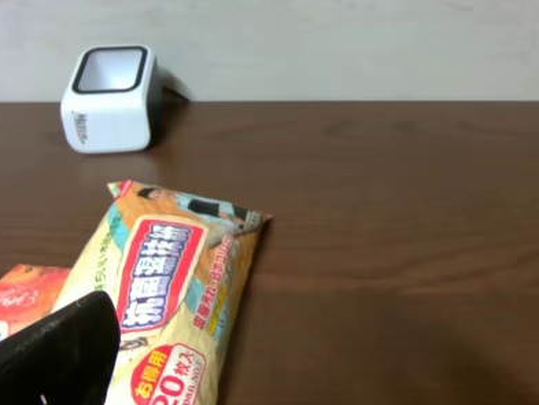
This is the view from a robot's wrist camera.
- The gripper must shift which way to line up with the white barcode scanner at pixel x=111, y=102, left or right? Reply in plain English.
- Left, no doubt.
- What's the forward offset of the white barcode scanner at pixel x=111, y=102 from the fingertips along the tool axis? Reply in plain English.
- Roughly 373 mm ahead of the tips.
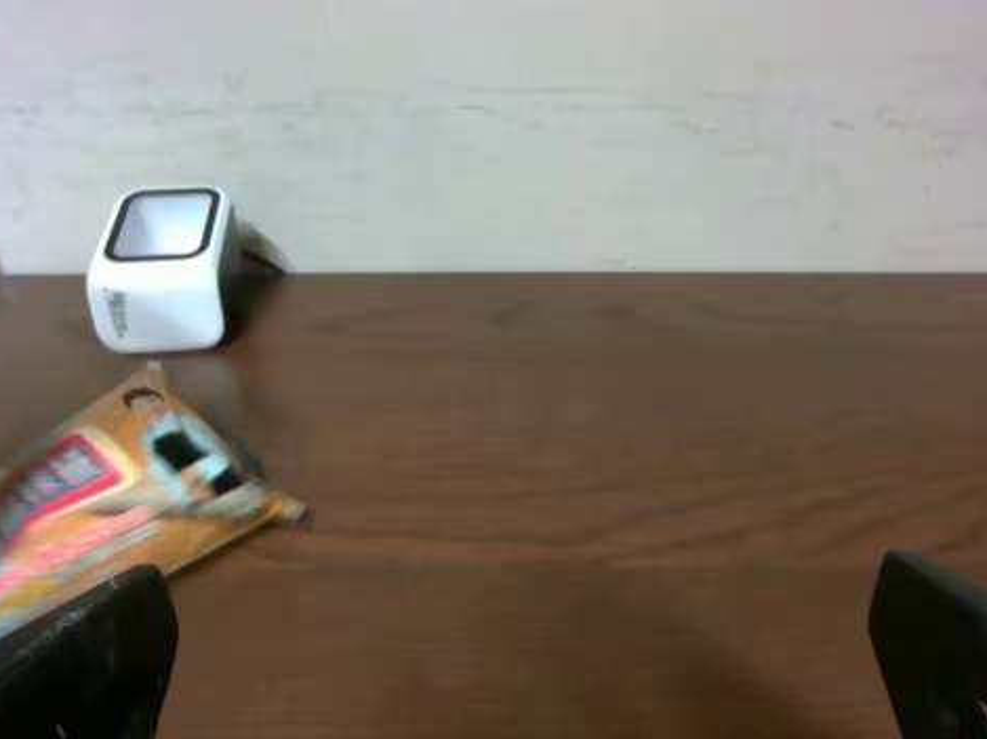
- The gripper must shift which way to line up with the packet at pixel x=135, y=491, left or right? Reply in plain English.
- Left, no doubt.
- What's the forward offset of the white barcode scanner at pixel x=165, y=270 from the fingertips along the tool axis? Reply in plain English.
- Roughly 376 mm ahead of the tips.
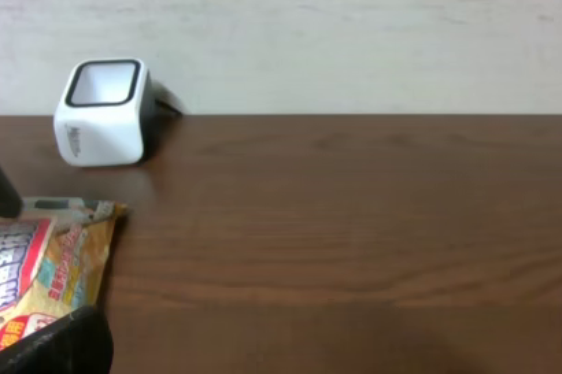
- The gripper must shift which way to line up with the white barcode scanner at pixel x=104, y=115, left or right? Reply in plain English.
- Left, no doubt.
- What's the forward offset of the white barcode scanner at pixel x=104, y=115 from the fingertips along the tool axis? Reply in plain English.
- Roughly 373 mm ahead of the tips.
